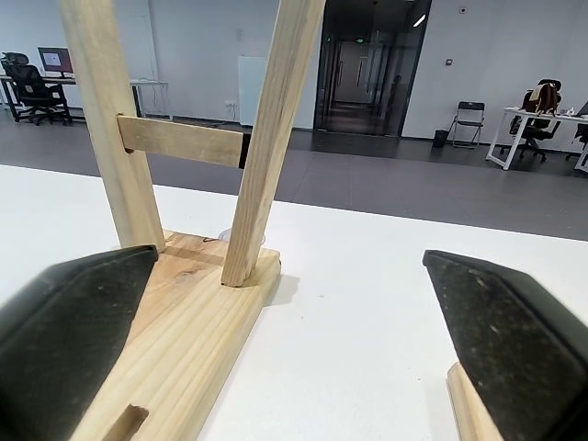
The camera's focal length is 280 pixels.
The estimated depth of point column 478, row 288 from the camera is seven centimetres.
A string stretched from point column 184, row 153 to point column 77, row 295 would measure eighteen centimetres.
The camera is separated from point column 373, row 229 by forty centimetres.
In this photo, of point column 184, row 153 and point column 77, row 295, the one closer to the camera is point column 77, row 295.
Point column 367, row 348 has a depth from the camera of twenty-one centimetres.
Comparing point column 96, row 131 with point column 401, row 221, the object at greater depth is point column 401, row 221.
